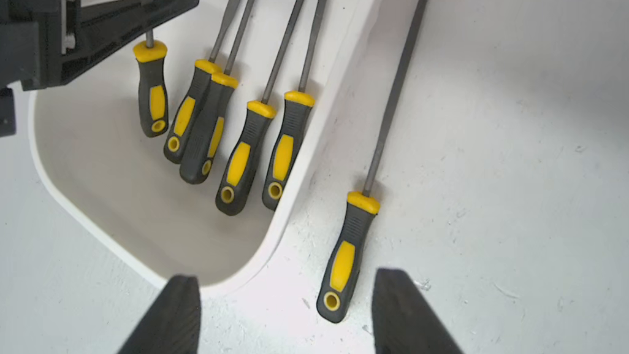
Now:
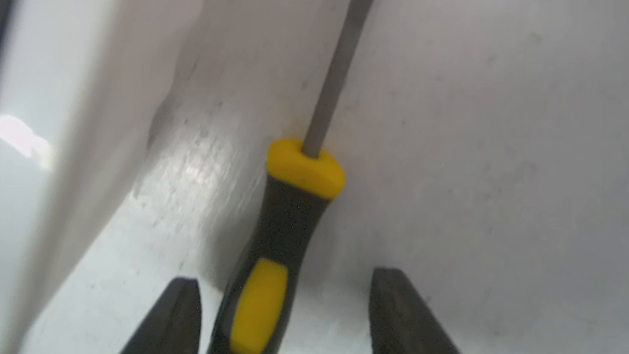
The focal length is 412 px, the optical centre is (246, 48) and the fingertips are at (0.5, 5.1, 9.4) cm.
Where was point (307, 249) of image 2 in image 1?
[365, 238]
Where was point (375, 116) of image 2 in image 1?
[396, 181]
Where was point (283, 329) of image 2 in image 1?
[354, 277]
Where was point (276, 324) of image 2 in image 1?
[350, 274]
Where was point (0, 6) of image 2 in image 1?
[259, 131]
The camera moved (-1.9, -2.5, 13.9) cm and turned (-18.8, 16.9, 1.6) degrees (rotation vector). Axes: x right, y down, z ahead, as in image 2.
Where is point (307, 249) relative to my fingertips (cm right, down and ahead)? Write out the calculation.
Same point in image 1: (365, 238)
Lens distortion: small, but non-square pixels can throw off triangulation
Depth by eye ≈ 9.9 cm
Right of the camera ≈ 1.4 cm
Down from the camera ≈ 4.5 cm
Offset = (right, down, depth) − fingertips = (1.4, 4.5, 9.9) − (0.5, 5.1, 9.4) = (0.9, -0.6, 0.5) cm
Would the fingertips close on that exact spot? maybe
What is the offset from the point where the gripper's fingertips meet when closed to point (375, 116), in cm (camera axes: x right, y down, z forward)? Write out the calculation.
Same point in image 1: (396, 181)
Lens distortion: small
Without the rotation = (396, 181) rotated by (18.8, -16.9, -1.6) degrees = (265, 35)
Disparity in x = 265 − 375 = -110 px
Pixels from centre = 265 − 246 = 19 px
Depth = (focal length × move right − pixels from centre × move ahead) / disparity = (412 × (-1.9) − 19 × 13.9) / (-110) = (-782.8 − 264.1) / (-110) = -1046.9 / (-110) = 9.5 cm
Right of the camera = (x − centre x) × depth / focal length = (375 − 246) × 9.5 / 412 = 3.0 cm
Down from the camera = (y − centre y) × depth / focal length = (116 − 48) × 9.5 / 412 = 1.6 cm
Offset = (right, down, depth) − fingertips = (3.0, 1.6, 9.5) − (0.5, 5.1, 9.4) = (2.5, -3.5, 0.1) cm
Would the fingertips close on that exact spot? no
